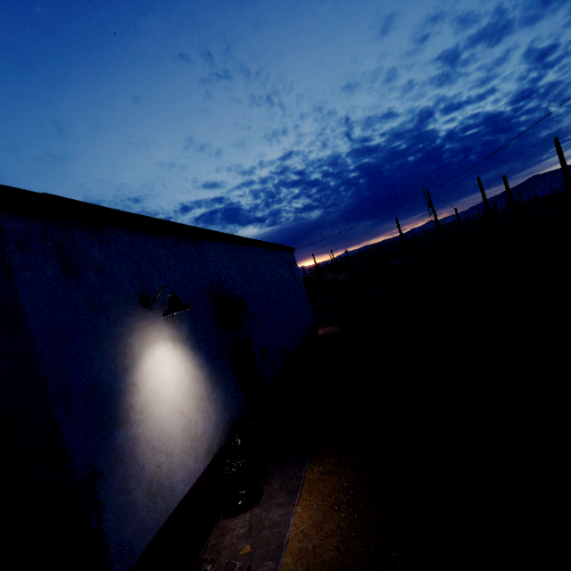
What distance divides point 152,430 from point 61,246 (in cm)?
262

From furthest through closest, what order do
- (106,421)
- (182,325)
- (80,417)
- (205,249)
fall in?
(205,249) > (182,325) > (106,421) > (80,417)

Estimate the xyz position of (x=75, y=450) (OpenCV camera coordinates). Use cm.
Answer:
(-215, 169, 293)

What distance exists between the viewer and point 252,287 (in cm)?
873

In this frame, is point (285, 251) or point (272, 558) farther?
point (285, 251)

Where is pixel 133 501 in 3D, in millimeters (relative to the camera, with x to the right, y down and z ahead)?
(-1776, 2527, 3334)

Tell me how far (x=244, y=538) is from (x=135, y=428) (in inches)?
86.9

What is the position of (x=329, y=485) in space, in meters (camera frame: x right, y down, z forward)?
(0.70, 3.17, 4.52)

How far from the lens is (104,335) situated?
11.8 feet

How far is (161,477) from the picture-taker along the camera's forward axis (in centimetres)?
378

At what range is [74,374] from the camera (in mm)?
3131

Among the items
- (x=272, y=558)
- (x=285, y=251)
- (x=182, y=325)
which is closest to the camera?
(x=272, y=558)

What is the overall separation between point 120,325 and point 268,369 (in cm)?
492

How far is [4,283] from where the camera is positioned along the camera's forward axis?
2.88 metres

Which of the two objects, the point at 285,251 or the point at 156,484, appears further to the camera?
the point at 285,251

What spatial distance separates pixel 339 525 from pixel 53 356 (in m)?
4.05

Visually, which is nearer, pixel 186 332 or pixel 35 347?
pixel 35 347

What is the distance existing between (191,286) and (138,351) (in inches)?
74.7

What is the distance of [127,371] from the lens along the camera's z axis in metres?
3.76

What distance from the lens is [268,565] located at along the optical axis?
11.5 ft

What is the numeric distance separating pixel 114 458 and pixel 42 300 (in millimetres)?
1945

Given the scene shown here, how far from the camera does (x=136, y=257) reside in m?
4.51

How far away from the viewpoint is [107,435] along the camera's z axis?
10.7ft
